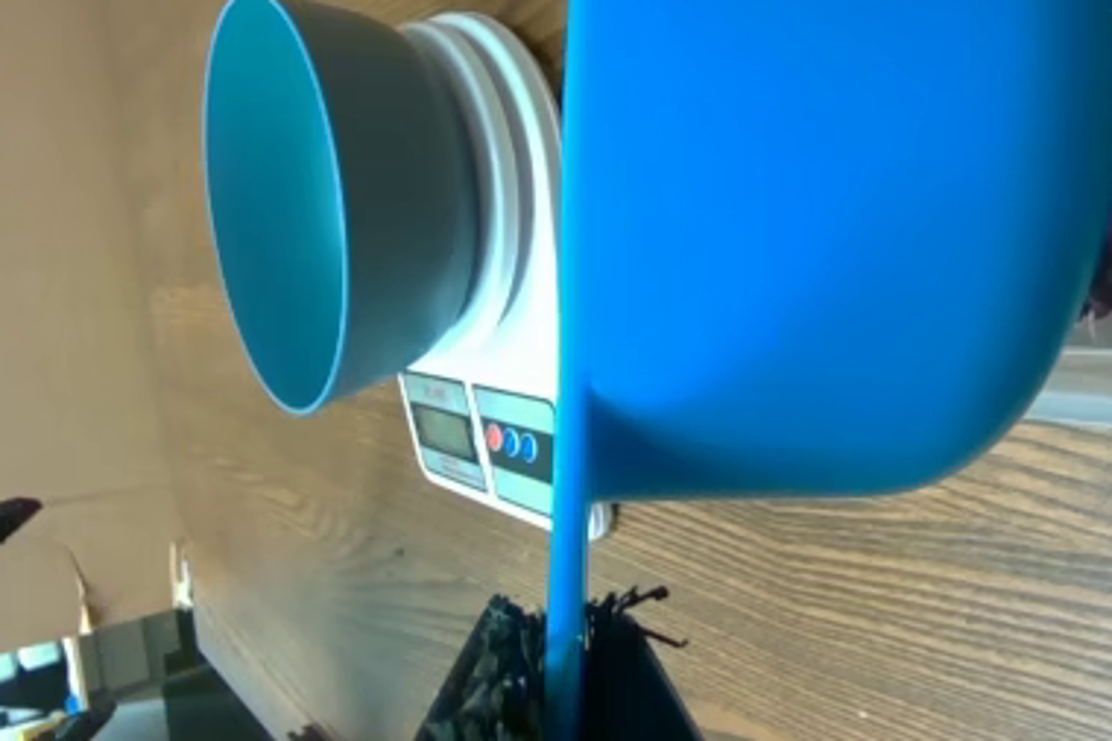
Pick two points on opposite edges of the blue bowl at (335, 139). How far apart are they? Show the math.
Physical size ≈ 13.6 cm
Edge pixels: (310, 5), (373, 380)
Size in the image = √((373 − 310)² + (380 − 5)²) = 380 px
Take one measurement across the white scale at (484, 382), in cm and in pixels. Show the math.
Physical size ≈ 21.7 cm
Edge pixels: (476, 498), (484, 17)
Size in the image = √((484 − 476)² + (498 − 17)²) = 481 px
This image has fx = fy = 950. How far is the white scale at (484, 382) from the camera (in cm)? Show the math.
Depth = focal length × physical size ÷ size in the image = 950 × 21.7 ÷ 481 = 42.9 cm
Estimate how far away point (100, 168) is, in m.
1.03
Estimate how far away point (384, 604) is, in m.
0.60
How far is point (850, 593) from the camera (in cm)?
29.0
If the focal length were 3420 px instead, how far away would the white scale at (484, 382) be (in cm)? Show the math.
Depth = focal length × physical size ÷ size in the image = 3420 × 21.7 ÷ 481 = 154.3 cm
